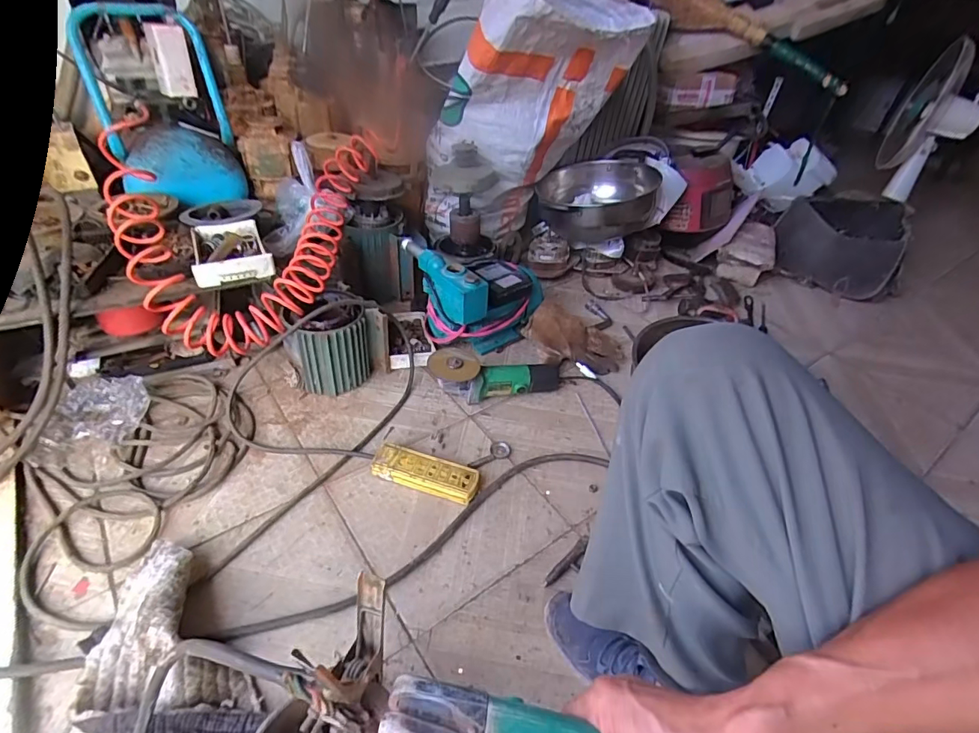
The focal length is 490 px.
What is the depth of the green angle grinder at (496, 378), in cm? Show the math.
Edge pixels: (428, 368), (560, 385)
True size ≈ 27.1 cm
Size in the image = √((560 − 428)² + (385 − 368)²) = 133 px
Depth = focal length × true size ÷ size in the image = 490 × 27.1 ÷ 133 = 99.8 cm
